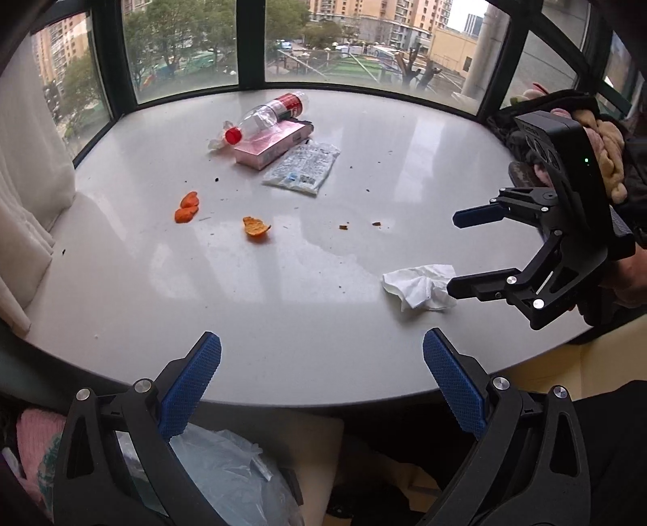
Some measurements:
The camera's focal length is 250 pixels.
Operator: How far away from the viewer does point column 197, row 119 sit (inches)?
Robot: Roughly 19.5 in.
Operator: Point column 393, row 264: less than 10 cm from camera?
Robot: No.
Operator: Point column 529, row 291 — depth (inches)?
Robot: Roughly 4.2 in.
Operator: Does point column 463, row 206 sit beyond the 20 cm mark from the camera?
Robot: Yes.
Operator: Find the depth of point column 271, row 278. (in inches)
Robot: Roughly 11.0 in.
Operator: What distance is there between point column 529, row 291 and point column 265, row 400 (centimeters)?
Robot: Roughly 23.0 cm.
